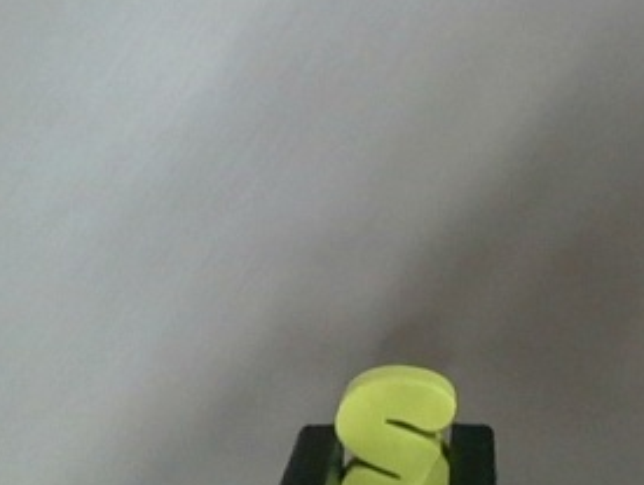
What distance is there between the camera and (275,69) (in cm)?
21.1

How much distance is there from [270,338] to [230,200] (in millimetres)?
34

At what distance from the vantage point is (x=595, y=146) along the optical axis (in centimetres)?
21.0

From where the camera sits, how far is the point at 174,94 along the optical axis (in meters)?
0.213

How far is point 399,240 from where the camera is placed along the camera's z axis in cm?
21.6

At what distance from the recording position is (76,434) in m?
0.229

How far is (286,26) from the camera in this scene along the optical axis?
0.209 m

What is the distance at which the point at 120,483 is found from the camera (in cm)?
23.0

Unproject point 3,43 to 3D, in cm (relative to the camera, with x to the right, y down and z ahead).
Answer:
(-7.2, -4.6, 21.4)

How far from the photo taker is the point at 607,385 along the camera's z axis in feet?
0.720

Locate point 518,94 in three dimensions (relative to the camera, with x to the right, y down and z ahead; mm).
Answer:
(46, -35, 209)

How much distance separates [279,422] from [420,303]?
4.4cm

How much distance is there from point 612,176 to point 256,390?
0.099 meters

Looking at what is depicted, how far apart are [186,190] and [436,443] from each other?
0.094m

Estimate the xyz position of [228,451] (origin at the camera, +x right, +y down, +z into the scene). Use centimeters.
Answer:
(-2.1, 4.9, 22.8)

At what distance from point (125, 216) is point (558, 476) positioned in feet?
0.398

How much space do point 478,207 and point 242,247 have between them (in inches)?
2.22

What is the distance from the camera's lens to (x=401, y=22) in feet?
0.680
